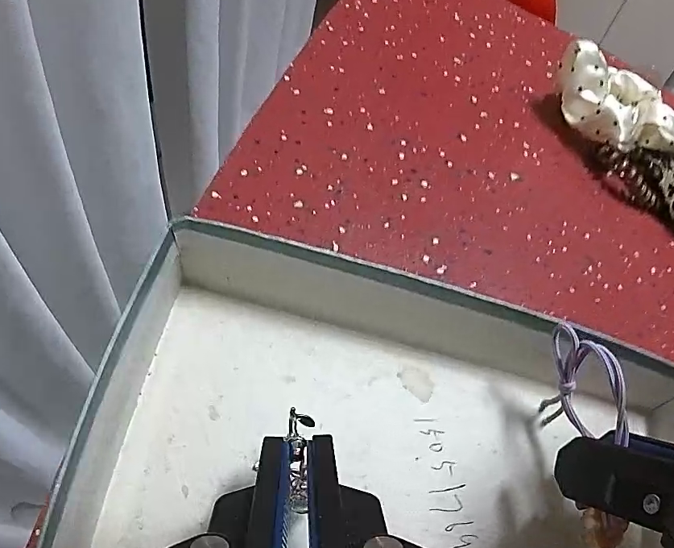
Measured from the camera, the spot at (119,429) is 13 cm away.
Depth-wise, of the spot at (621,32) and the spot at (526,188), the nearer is the spot at (526,188).
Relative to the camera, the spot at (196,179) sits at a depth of 64 cm.
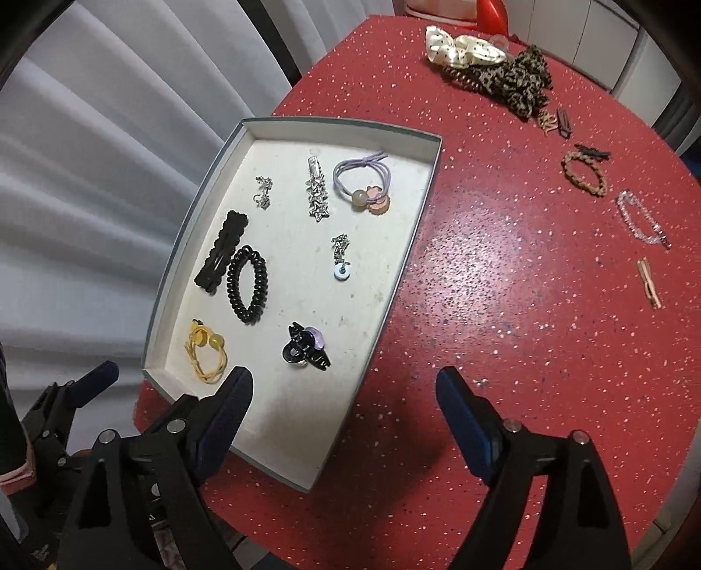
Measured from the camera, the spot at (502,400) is 17 cm away.
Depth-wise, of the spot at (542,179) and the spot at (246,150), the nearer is the spot at (542,179).
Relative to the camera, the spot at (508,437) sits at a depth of 7 cm.
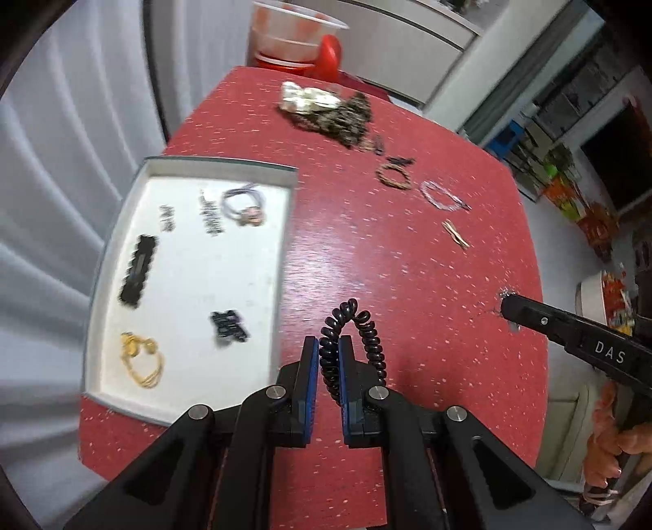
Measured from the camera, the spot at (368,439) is 7 cm away.
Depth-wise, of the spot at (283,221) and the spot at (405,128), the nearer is the spot at (283,221).
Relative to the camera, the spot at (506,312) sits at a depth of 15 cm.
